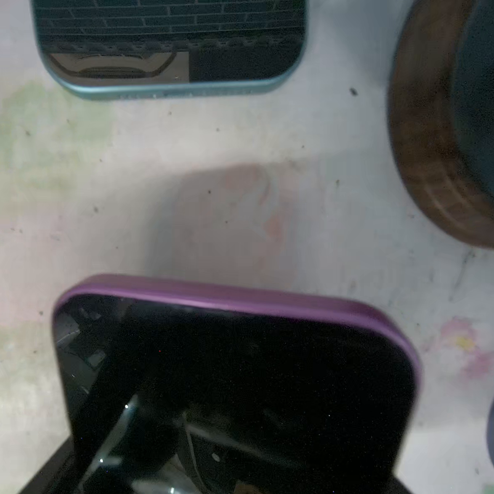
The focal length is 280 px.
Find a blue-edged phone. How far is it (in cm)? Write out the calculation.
Location: (115, 48)
Endpoints: (39, 49), (302, 49)
Size in pixels = 302 − 39 = 263 px
True size ≈ 6.9 cm
Depth = focal length × true size ÷ size in pixels = 280 × 6.9 ÷ 263 = 7.3 cm
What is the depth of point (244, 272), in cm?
9.3
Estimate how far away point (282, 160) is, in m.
0.089
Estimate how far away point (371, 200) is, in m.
0.093
